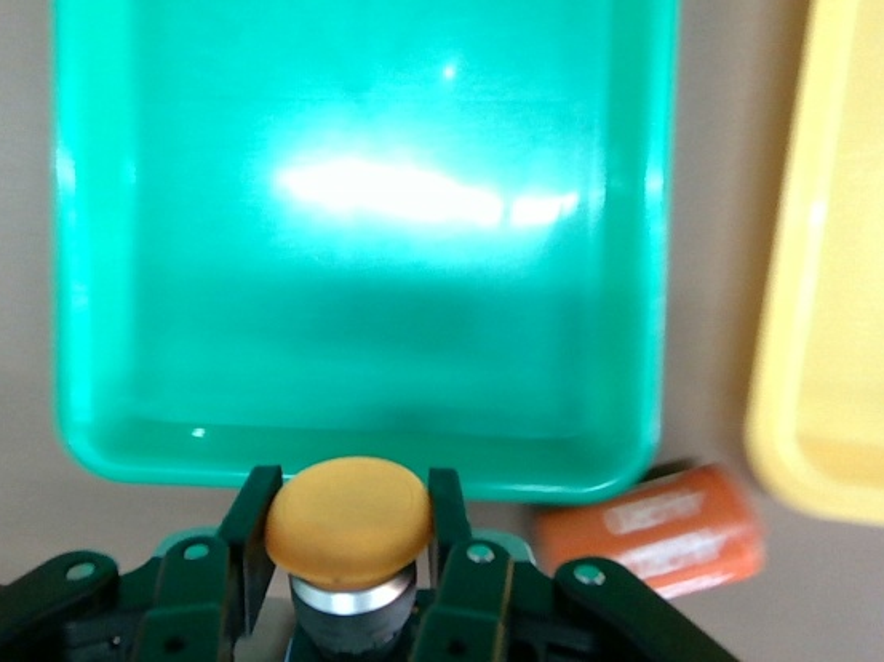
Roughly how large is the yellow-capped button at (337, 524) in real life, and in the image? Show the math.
Real size ≈ 3.6 cm
Edges: (266, 524), (430, 524)
Apparent size = 430 - 266 = 164 px
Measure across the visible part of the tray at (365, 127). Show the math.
Real size ≈ 24.9 cm
Edges: (56, 198), (665, 198)
Apparent size = 665 - 56 = 609 px
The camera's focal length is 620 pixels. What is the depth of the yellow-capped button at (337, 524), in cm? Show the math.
Distance = focal length · real size / apparent size = 620 · 3.6 / 164 = 13.6 cm
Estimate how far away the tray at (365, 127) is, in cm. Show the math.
Distance = focal length · real size / apparent size = 620 · 24.9 / 609 = 25.3 cm
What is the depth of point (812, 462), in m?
0.253
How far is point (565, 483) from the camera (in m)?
0.259
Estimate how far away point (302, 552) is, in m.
0.127
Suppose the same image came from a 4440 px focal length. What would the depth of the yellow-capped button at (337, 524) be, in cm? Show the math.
Distance = focal length · real size / apparent size = 4440 · 3.6 / 164 = 97.5 cm
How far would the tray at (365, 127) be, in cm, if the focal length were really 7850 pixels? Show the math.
Distance = focal length · real size / apparent size = 7850 · 24.9 / 609 = 321.0 cm
